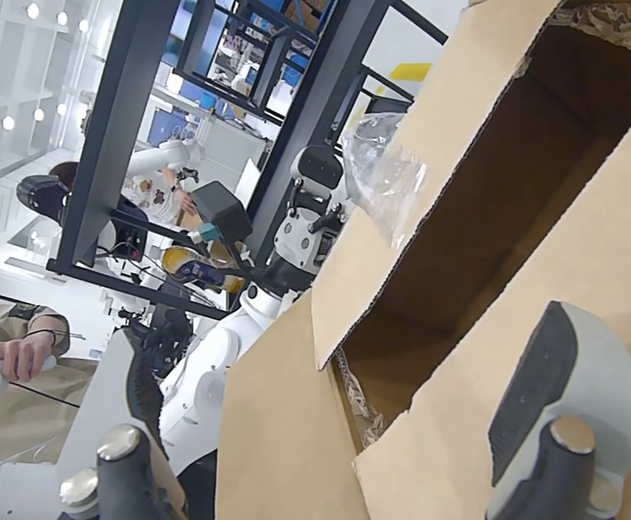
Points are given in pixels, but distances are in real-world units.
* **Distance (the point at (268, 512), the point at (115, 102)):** 68.4 centimeters
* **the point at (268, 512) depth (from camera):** 22.2 centimeters
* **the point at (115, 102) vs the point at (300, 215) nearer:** The point at (300, 215)
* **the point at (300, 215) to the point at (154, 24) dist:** 55.8 centimeters
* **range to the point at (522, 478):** 6.8 centimeters
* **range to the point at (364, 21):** 69.4 centimeters
